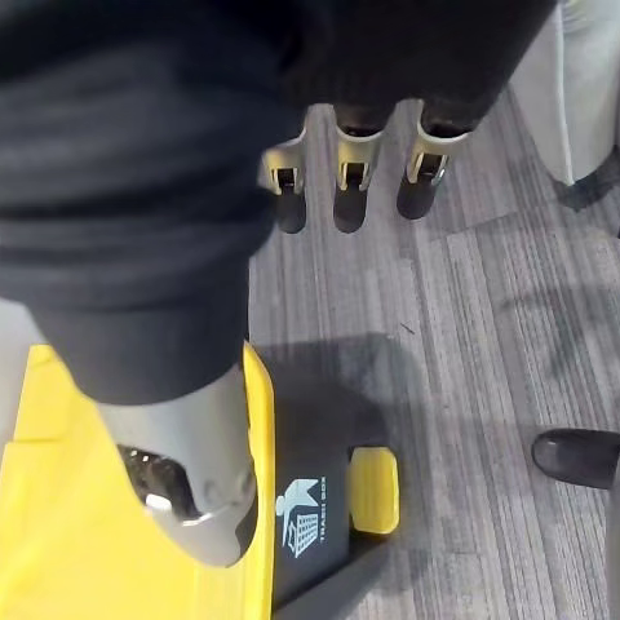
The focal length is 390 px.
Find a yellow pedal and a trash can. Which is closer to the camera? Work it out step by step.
Yellow pedal: at (372, 468), depth ≈ 60.2 cm
Trash can: at (78, 549), depth ≈ 33.3 cm
Depths: 33.3 < 60.2
Closer: trash can
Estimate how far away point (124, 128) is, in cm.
4.1
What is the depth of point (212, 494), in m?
0.067
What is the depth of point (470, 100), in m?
0.077
